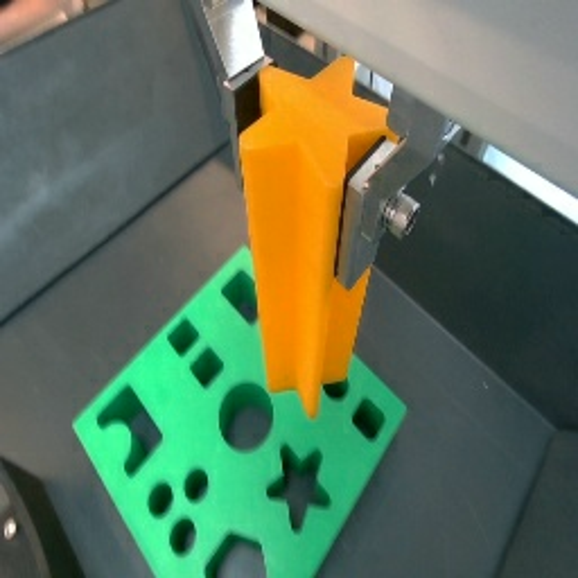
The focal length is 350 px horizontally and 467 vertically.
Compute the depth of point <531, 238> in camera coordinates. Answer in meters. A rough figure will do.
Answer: 0.31 meters.
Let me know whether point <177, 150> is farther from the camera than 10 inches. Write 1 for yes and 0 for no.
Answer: 1
